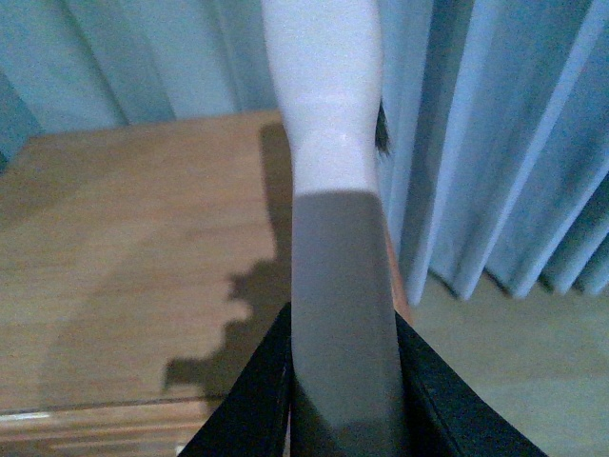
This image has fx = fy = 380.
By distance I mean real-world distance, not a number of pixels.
- straight-line distance the point at (183,179) to the point at (345,226): 41 cm
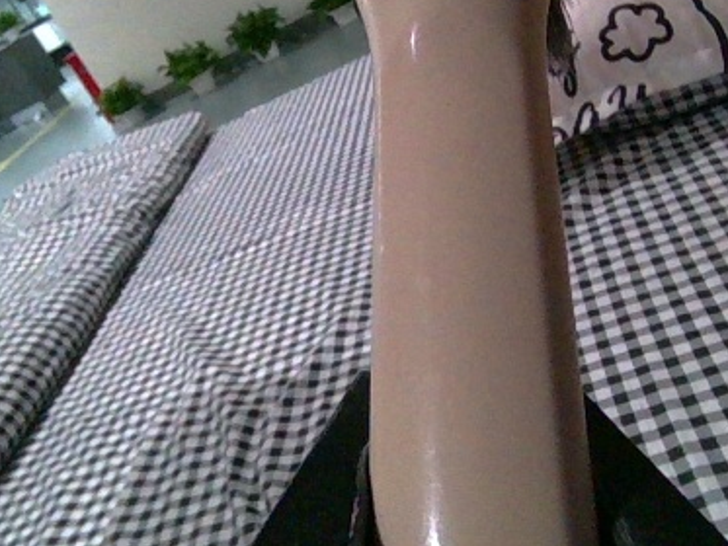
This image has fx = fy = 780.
- straight-line distance the point at (184,233) to the point at (547,507): 126 cm
